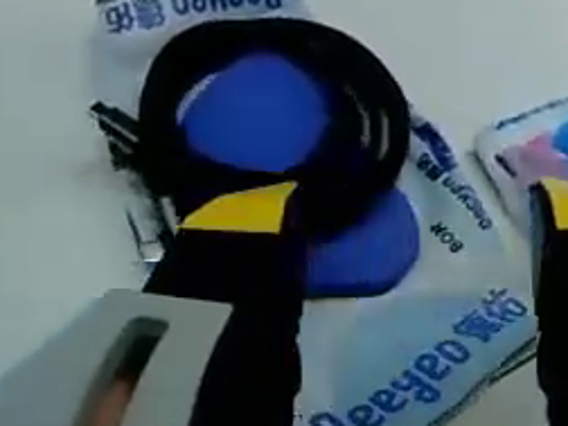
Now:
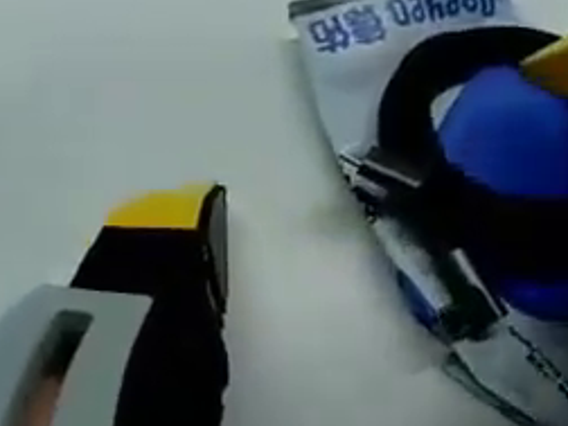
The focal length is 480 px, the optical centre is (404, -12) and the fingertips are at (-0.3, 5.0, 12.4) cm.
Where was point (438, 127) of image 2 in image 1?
[187, 101]
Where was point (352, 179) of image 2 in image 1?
[110, 137]
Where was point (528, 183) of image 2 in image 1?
[248, 156]
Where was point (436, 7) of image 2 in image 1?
out of view
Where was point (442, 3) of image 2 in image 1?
out of view
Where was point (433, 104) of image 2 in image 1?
[198, 83]
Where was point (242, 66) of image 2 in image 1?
[58, 44]
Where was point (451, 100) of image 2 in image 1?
[211, 80]
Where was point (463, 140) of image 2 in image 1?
[205, 114]
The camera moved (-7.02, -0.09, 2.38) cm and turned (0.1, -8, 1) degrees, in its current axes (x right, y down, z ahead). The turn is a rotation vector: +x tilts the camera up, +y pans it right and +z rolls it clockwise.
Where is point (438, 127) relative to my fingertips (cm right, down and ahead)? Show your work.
Match in image 1: (187, 101)
Lens distortion: too large to triangulate
Estimated depth ~ 15.8 cm
Right of the camera = (x - centre x) * depth / focal length = (438 - 404) * 15.8 / 480 = 1.1 cm
Down from the camera = (y - centre y) * depth / focal length = (127 - (-12)) * 15.8 / 480 = 4.6 cm
Offset = (right, down, depth) - fingertips = (1.1, 4.6, 15.8) - (-0.3, 5.0, 12.4) = (1.4, -0.4, 3.4) cm
Between the fingers? no
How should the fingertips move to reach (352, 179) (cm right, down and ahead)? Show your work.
Match in image 1: (110, 137)
Lens distortion: too large to triangulate
Estimated depth ~ 13.6 cm
Right of the camera ~ -1.6 cm
Down from the camera ~ 5.8 cm
Offset = (right, down, depth) - fingertips = (-1.6, 5.8, 13.6) - (-0.3, 5.0, 12.4) = (-1.3, 0.8, 1.2) cm
Between the fingers? maybe
